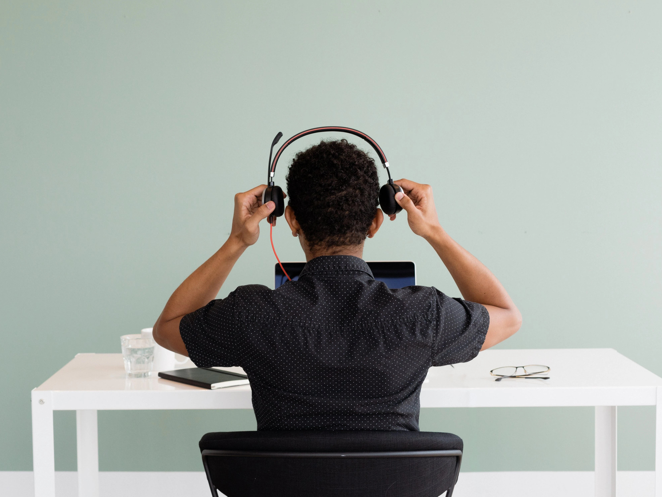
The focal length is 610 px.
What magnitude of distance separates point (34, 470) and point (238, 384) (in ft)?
1.74

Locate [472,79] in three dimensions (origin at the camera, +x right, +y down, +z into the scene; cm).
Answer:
(54, -65, 234)

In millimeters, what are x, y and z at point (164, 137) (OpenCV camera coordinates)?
(-640, -426, 2369)

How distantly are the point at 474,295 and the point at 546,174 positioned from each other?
1.29m

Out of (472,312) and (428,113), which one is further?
(428,113)

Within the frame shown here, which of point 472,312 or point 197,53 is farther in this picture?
point 197,53

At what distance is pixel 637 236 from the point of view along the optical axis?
92.2 inches

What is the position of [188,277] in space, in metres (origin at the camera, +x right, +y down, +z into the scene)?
(-0.28, 0.06, 1.22)

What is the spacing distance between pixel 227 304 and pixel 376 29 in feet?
5.37

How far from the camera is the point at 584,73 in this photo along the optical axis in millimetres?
2331

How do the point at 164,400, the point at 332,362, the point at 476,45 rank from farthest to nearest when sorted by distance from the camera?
the point at 476,45 > the point at 164,400 > the point at 332,362

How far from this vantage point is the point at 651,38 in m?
2.32

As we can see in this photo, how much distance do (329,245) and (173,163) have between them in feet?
4.68

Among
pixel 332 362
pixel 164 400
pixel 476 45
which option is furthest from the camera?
pixel 476 45

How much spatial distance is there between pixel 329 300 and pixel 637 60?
1.93 meters

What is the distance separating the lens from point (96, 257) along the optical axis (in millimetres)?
2395

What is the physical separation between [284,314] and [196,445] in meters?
1.62

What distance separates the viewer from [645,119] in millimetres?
2331

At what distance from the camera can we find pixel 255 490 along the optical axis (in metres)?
0.98

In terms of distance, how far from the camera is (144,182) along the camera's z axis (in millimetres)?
2374

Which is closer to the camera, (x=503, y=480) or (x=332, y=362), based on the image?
(x=332, y=362)

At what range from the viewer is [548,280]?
7.75 ft

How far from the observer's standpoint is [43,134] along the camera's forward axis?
2.38 metres
